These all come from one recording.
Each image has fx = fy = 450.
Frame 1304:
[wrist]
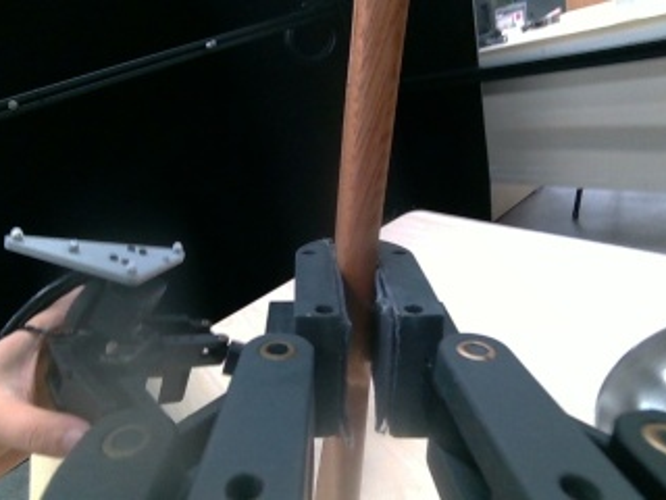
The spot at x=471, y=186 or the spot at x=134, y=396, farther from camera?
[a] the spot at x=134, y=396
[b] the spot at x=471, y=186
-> [b] the spot at x=471, y=186
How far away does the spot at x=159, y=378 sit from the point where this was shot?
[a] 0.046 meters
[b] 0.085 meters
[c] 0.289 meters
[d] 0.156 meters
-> [c] 0.289 meters
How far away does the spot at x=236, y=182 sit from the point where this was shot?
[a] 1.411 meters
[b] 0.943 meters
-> [a] 1.411 meters
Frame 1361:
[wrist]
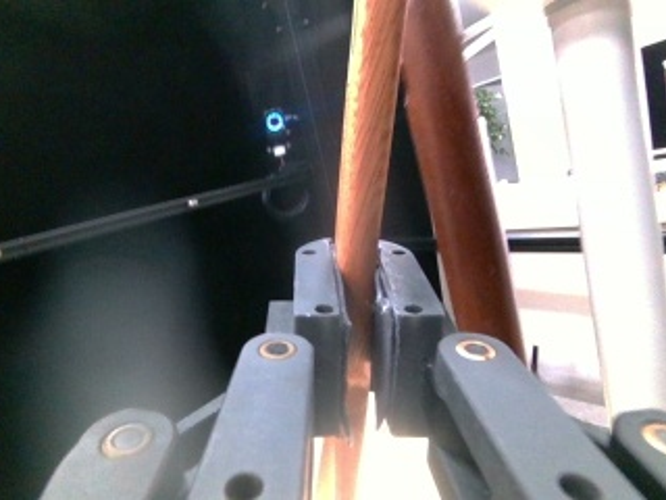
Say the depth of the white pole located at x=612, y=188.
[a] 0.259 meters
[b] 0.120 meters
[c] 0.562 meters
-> [b] 0.120 meters
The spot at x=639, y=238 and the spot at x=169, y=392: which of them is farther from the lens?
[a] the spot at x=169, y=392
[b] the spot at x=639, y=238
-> [a] the spot at x=169, y=392
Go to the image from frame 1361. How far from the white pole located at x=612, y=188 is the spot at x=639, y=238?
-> 0.015 meters
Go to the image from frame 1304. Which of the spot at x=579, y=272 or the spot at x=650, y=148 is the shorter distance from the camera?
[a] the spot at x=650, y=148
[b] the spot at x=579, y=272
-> [b] the spot at x=579, y=272
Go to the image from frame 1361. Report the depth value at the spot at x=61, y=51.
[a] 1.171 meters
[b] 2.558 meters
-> [a] 1.171 meters
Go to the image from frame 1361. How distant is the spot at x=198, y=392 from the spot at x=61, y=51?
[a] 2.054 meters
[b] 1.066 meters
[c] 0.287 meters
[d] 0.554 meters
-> [b] 1.066 meters
